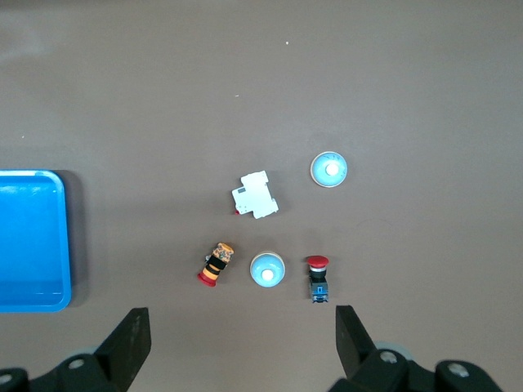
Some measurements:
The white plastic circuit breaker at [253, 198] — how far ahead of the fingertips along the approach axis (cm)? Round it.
About 39cm.
